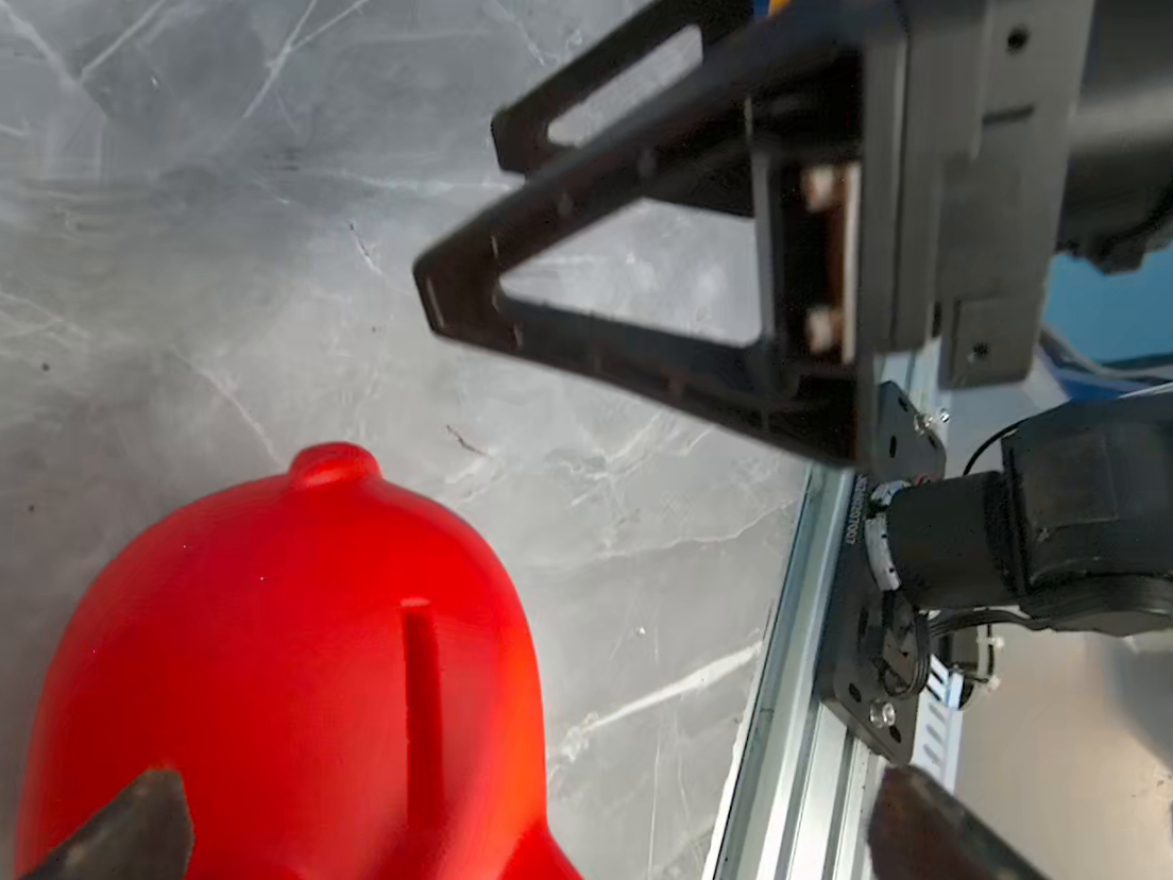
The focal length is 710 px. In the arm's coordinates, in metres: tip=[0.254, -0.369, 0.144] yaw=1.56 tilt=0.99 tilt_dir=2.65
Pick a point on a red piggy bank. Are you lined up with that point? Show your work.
Red piggy bank: at (292, 650)
Going straight down, the gripper lands at: (439, 788)
Offset right in the image ≈ -0.023 m
Offset up in the image ≈ 0.020 m
Image right, in the arm's axes = (cos(yaw), sin(yaw)) = (cos(1.56), sin(1.56)) = (0.011, 1.000)
Image up, in the arm's axes = (-sin(yaw), cos(yaw)) = (-1.000, 0.011)
Move = offset right × image right + offset up × image up = -0.023 × (0.011, 1.000) + 0.020 × (-1.000, 0.011) = (-0.020, -0.023) m
Goal = tip + move = (0.254, -0.369) + (-0.020, -0.023) = (0.234, -0.392) m
Length of the move = √((-0.020)² + (-0.023)²) = 0.030 m
Lined up (within 0.02 m)? 0.030 ≥ 0.02, so no
